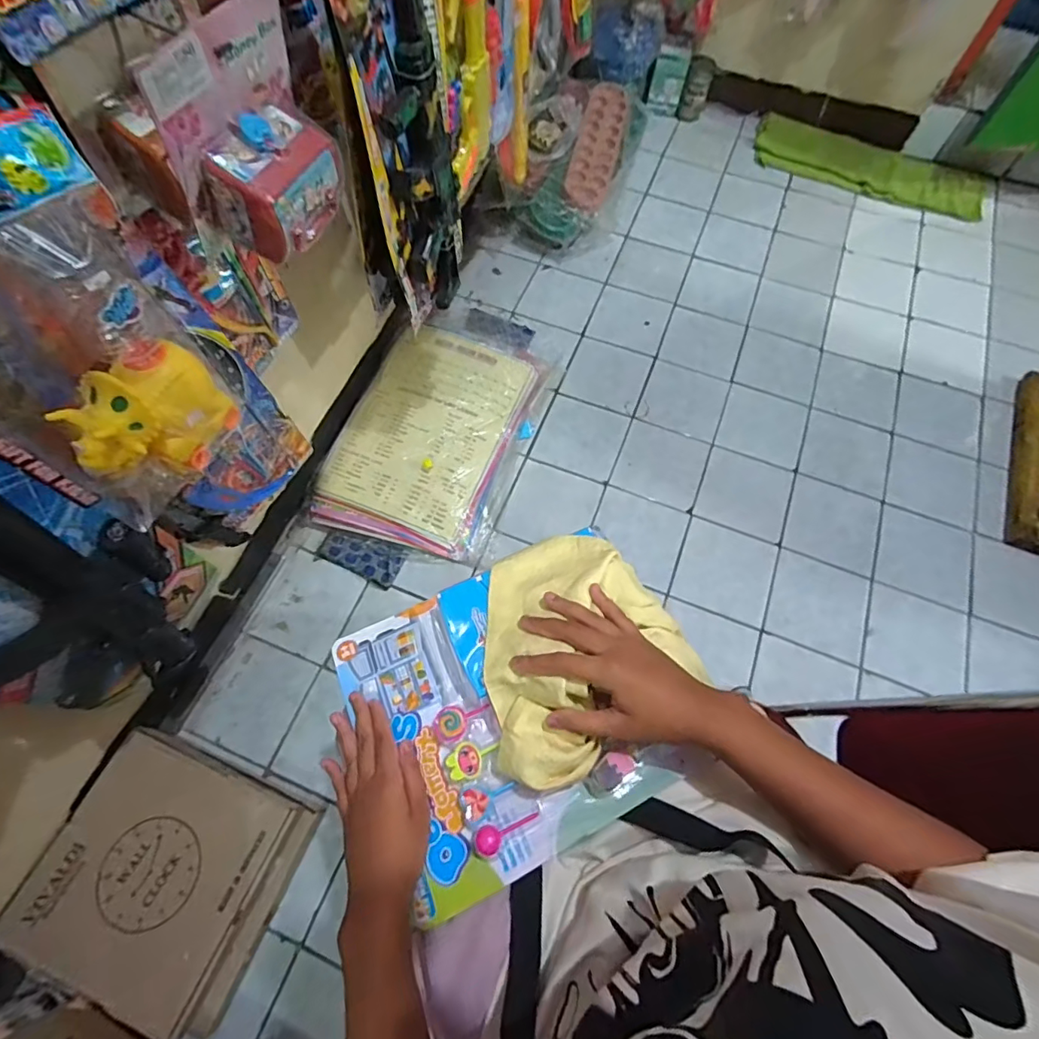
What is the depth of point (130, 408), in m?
0.49
